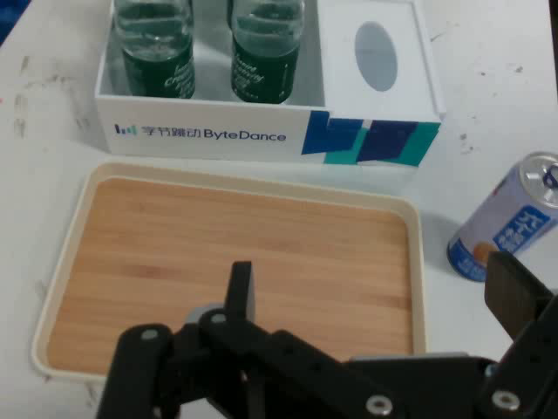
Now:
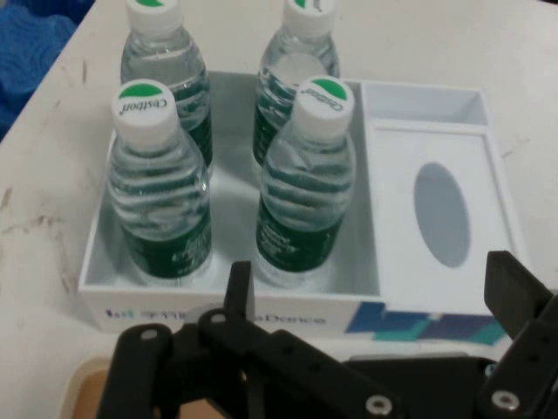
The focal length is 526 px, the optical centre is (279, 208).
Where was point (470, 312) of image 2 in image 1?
[393, 120]
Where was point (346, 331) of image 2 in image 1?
[303, 151]
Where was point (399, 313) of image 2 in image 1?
[340, 121]
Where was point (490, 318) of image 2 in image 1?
[409, 127]
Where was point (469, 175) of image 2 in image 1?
[399, 30]
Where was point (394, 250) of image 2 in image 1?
[337, 80]
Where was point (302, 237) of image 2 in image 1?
[265, 66]
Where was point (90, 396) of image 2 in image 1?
[104, 196]
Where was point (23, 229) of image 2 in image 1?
[41, 84]
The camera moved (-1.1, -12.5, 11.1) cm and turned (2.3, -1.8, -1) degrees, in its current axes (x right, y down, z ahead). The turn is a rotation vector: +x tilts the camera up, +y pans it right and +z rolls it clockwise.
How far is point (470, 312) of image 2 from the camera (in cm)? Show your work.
In image 1: (393, 120)
Lens distortion: small
Without the rotation = (393, 120) rotated by (-2.3, 1.8, 1) degrees = (411, 143)
Parallax in y = 143 − 312 = -169 px
Pixels from centre = 143 − 208 = -65 px
Depth = (focal length × move down − pixels from centre × move ahead) ÷ parallax = (526 × (-12.5) − (-65) × 11.1) ÷ (-169) = (-6575 − (-721.5)) ÷ (-169) = -5853.5 ÷ (-169) = 34.6 cm
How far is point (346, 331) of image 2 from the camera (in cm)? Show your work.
In image 1: (303, 151)
Lens distortion: small
Without the rotation = (303, 151) rotated by (-2.3, 1.8, 1) degrees = (320, 173)
Parallax in y = 173 − 331 = -158 px
Pixels from centre = 173 − 208 = -35 px
Depth = (focal length × move down − pixels from centre × move ahead) ÷ parallax = (526 × (-12.5) − (-35) × 11.1) ÷ (-158) = (-6575 − (-388.5)) ÷ (-158) = -6186.5 ÷ (-158) = 39.2 cm
